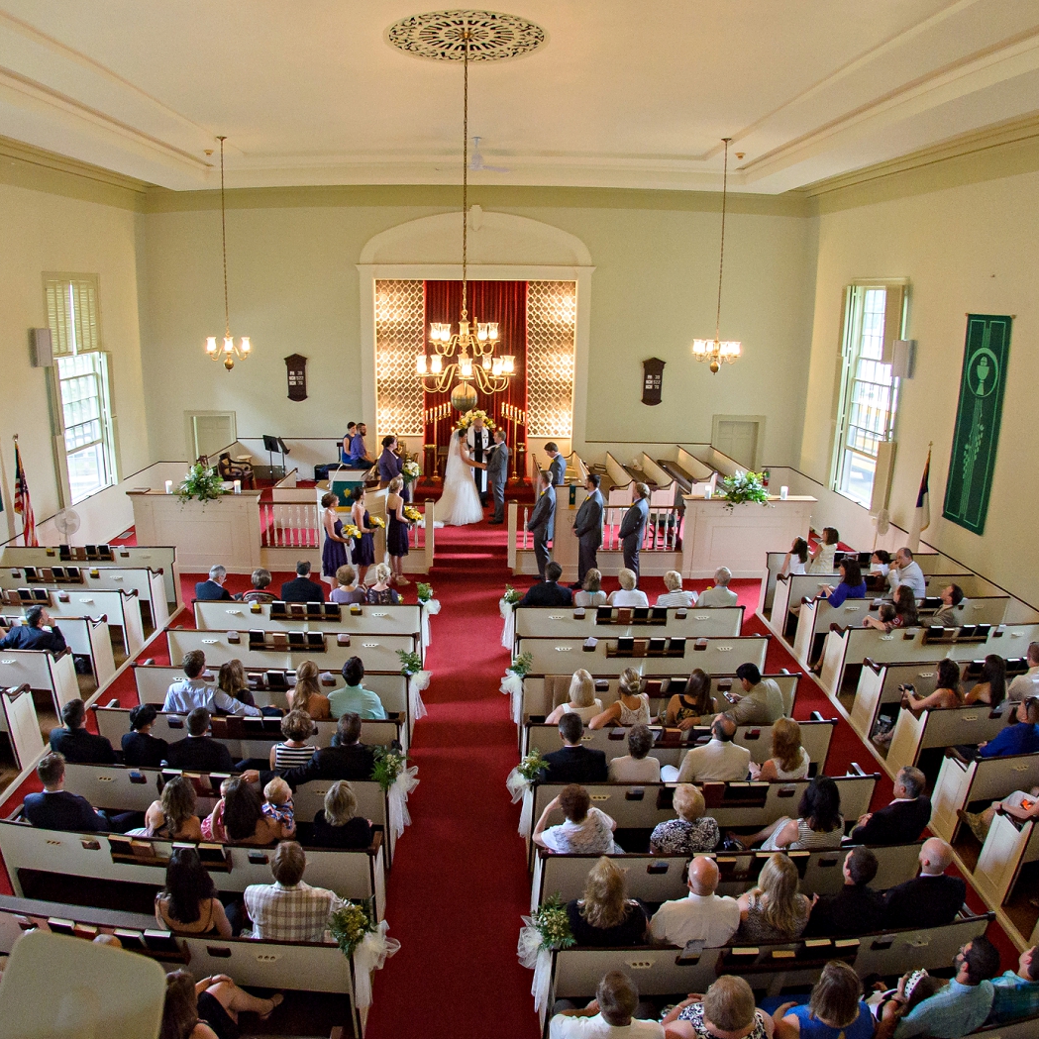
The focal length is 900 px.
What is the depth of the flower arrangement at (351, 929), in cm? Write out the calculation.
Opposite edges: (367, 909), (335, 942)
True size ≈ 22.3 cm
Size in pixels = √((367 − 335)² + (942 − 909)²) = 46 px
Distance = focal length × true size ÷ size in pixels = 900 × 22.3 ÷ 46 = 436.3 cm
